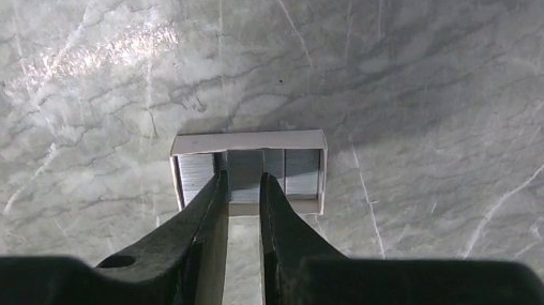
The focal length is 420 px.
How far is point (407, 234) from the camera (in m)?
0.187
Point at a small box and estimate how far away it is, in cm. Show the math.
Pixel: (291, 154)
Edge pixels: (173, 174), (325, 172)
Size in the image = √((325 − 173)² + (174 − 172)²) = 152 px
True size ≈ 5.5 cm
Depth = focal length × true size / size in the image = 420 × 5.5 / 152 = 15.2 cm
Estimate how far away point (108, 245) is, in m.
0.186
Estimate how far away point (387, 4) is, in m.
0.129
